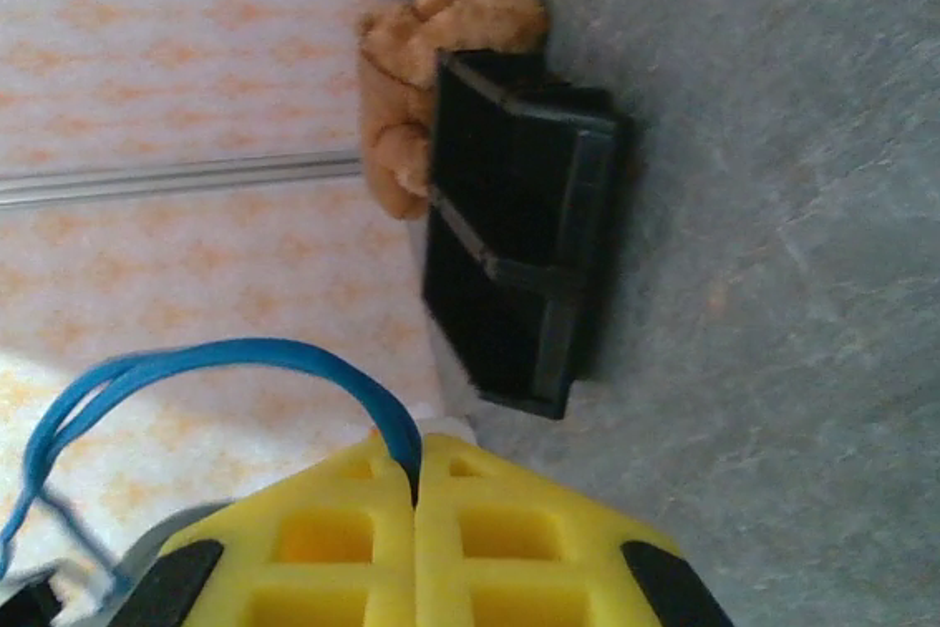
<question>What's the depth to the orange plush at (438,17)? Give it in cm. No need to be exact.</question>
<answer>52 cm.</answer>
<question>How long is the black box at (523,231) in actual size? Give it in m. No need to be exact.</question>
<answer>0.27 m.</answer>
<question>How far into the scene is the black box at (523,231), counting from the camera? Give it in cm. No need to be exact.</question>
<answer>48 cm.</answer>
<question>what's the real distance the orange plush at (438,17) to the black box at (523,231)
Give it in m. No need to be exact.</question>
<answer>0.19 m.</answer>
